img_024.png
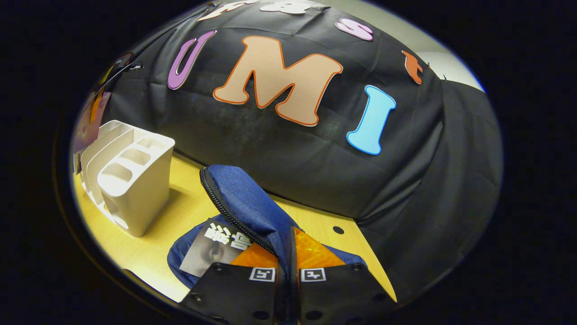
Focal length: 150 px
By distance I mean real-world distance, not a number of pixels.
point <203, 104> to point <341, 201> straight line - 68.6 cm
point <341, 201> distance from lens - 56.6 cm
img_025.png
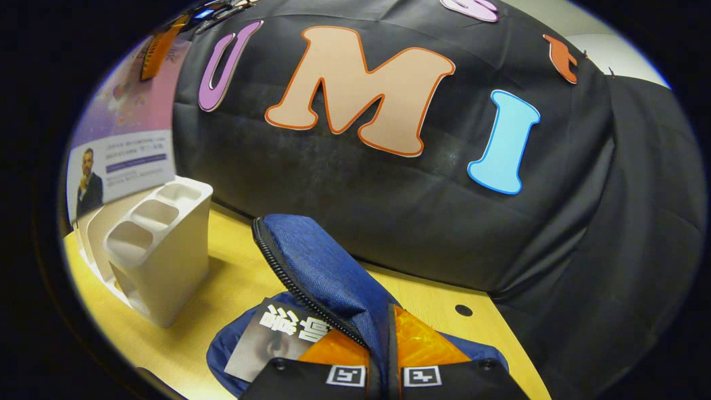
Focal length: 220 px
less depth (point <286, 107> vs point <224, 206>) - point <286, 107>
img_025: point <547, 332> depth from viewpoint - 40.6 cm
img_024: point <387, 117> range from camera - 44.7 cm
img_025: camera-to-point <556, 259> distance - 45.0 cm
